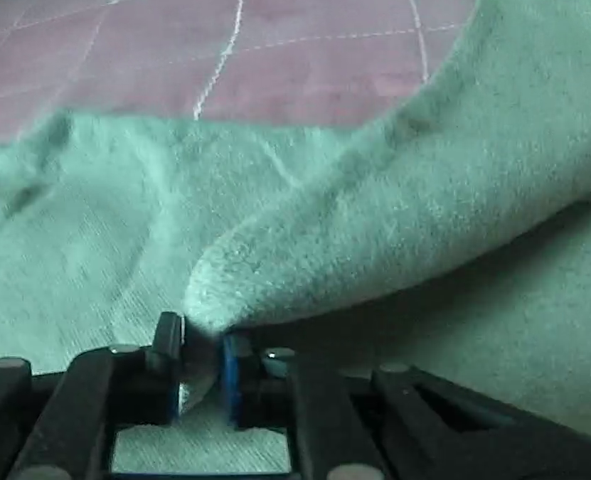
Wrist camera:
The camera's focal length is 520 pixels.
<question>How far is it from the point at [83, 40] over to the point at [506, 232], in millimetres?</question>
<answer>450 mm.</answer>
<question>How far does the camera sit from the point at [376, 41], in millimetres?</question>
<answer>378 mm.</answer>
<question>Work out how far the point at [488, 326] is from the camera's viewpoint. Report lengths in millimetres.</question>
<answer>180 mm.</answer>
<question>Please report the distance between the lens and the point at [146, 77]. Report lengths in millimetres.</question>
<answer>401 mm.</answer>
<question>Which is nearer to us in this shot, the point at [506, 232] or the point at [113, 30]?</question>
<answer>The point at [506, 232].</answer>
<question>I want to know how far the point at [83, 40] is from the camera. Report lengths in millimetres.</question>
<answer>477 mm.</answer>
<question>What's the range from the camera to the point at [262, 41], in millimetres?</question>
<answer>406 mm.</answer>
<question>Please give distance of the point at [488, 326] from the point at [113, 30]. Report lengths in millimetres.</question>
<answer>456 mm.</answer>
